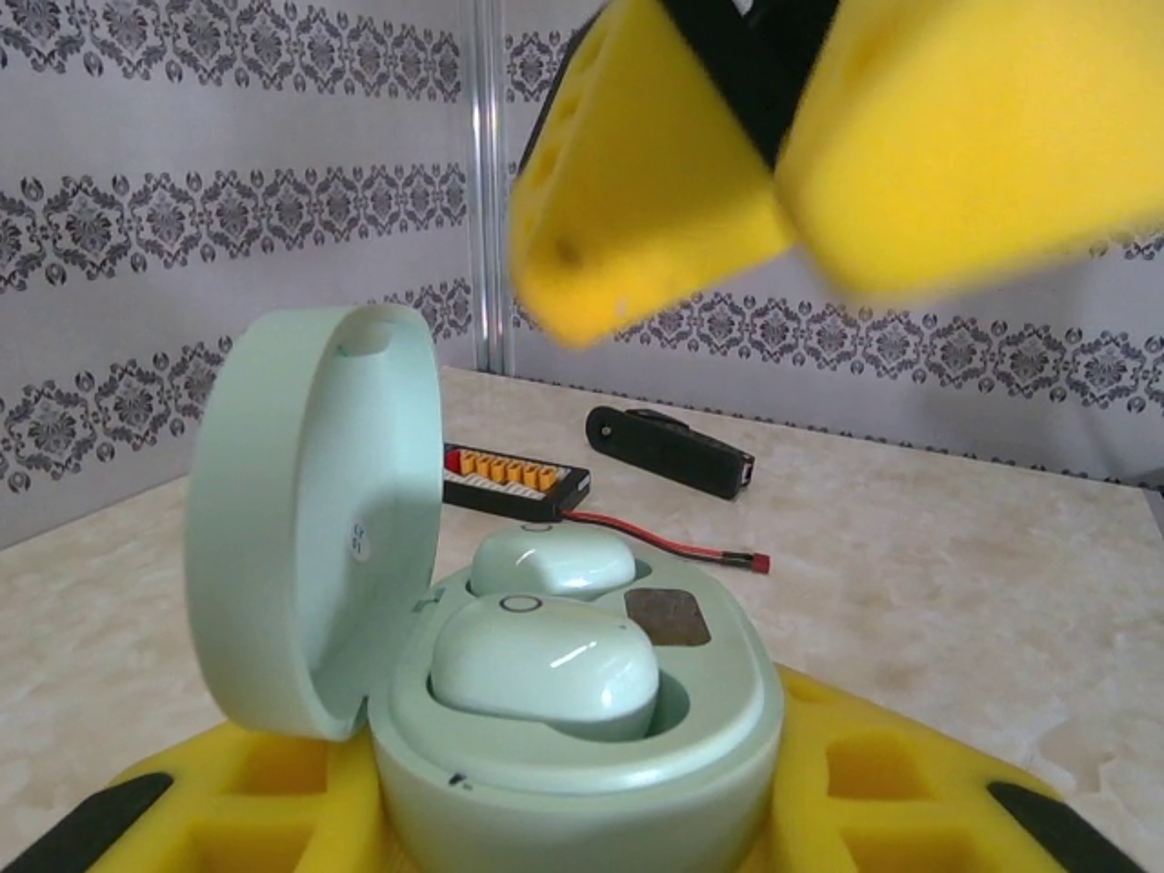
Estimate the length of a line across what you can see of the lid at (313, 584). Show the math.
True size: about 3.6 cm
Edge pixels: (313, 310), (313, 735)
Size in the image = 735 - 310 = 425 px
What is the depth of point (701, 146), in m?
0.125
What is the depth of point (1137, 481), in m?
0.647
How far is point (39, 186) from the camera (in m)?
0.472
